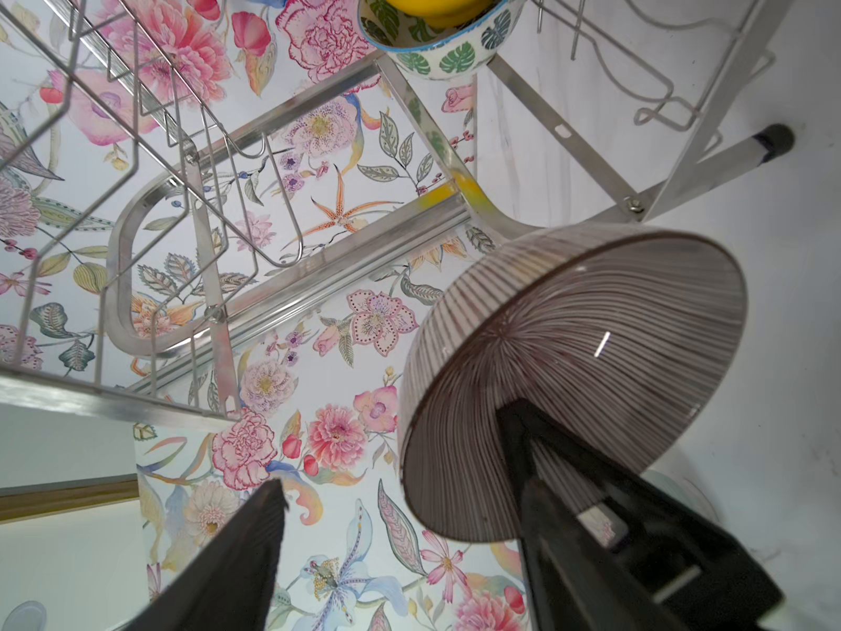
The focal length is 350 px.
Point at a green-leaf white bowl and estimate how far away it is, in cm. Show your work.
Pixel: (441, 56)
Edges: (368, 40), (505, 40)
Span in pixels = 505 - 368 = 137 px
Actual span ≈ 8.6 cm
Distance = focal length × actual span / span in pixels = 350 × 8.6 / 137 = 22.0 cm
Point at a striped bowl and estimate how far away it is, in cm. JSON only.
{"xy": [592, 321], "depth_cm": 13.8}
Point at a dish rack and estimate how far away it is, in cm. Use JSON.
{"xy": [136, 399], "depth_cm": 13.4}
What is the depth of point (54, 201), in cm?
45.0
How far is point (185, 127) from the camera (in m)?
0.443
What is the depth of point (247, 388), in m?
0.814
